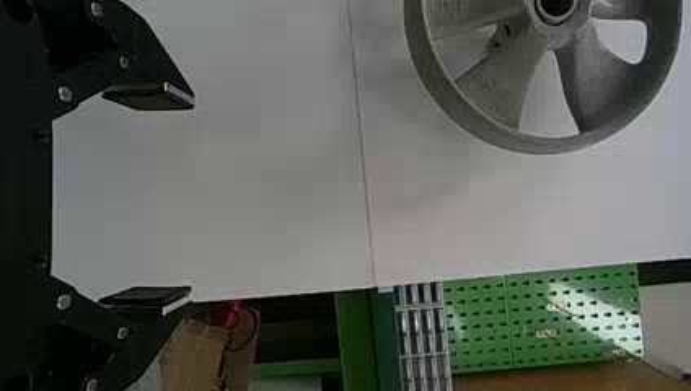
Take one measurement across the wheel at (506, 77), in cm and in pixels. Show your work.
Actual size ≈ 25.5 cm
Edge pixels: (421, 77), (665, 77)
Apparent size = 665 − 421 = 244 px
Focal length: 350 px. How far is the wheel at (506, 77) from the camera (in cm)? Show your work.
Depth = focal length × actual size / apparent size = 350 × 25.5 / 244 = 36.6 cm
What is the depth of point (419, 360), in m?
1.172
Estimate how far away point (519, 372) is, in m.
1.327
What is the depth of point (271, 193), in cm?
46.5
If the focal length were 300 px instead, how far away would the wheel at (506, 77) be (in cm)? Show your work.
Depth = focal length × actual size / apparent size = 300 × 25.5 / 244 = 31.4 cm
